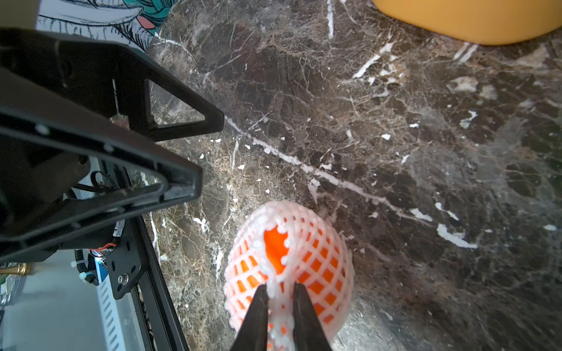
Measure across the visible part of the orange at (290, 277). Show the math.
Real size: about 7.0 cm
Edge pixels: (227, 262), (350, 292)
Apparent size = sqrt((350 - 227)^2 + (292 - 262)^2) = 127 px
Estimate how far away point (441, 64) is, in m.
0.151
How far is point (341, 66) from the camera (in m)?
0.191
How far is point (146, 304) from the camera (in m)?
0.251
